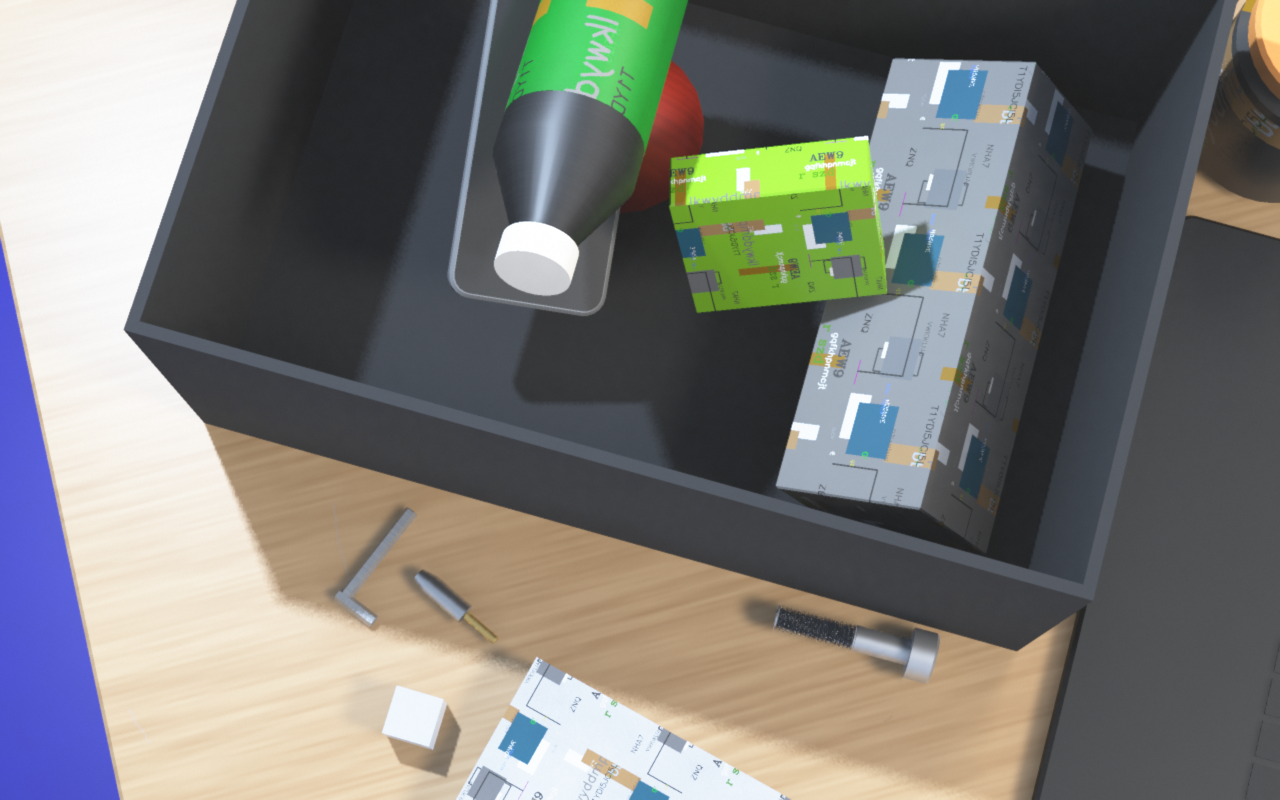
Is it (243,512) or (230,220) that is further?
(243,512)

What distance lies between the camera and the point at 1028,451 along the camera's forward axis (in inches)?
40.66

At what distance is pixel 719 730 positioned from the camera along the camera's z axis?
1008mm

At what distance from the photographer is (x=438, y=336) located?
104.3cm

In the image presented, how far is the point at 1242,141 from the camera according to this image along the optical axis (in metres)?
1.01

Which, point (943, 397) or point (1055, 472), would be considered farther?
point (1055, 472)

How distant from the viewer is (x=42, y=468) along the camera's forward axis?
172.4cm

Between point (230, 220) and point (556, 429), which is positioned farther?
point (556, 429)

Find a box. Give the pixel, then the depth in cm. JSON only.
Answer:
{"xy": [948, 306], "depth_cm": 95.5}

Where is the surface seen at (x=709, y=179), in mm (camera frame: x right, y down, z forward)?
(28, -89, 927)

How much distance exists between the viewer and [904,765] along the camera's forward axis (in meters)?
1.00

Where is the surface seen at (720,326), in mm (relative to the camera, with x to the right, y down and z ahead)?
(37, -34, 1045)

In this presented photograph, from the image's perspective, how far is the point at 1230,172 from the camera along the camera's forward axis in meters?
1.04

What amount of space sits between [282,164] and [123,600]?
0.21 m

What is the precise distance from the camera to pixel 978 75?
38.82 inches

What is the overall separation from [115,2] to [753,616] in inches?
16.43

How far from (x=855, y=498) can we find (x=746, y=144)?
20.1 centimetres

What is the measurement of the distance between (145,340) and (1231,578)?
0.48m

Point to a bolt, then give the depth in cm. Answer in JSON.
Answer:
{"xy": [869, 641], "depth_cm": 99.9}
